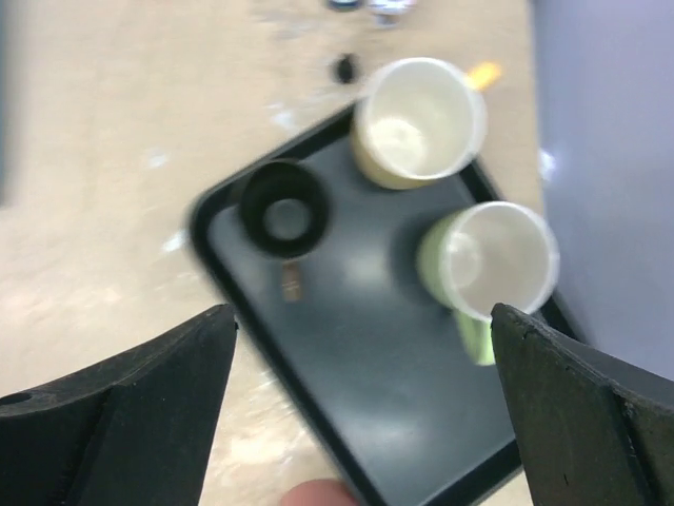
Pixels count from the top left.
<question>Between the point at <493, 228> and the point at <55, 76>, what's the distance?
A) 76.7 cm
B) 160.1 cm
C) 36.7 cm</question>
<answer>C)</answer>
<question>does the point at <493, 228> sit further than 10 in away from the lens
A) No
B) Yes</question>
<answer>B)</answer>
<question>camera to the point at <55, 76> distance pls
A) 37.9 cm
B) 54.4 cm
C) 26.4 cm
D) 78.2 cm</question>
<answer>A)</answer>
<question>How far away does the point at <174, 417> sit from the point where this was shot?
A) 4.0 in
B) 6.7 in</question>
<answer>A)</answer>
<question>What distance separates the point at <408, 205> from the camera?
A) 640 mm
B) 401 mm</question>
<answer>B)</answer>
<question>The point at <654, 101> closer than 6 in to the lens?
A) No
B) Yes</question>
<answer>A)</answer>
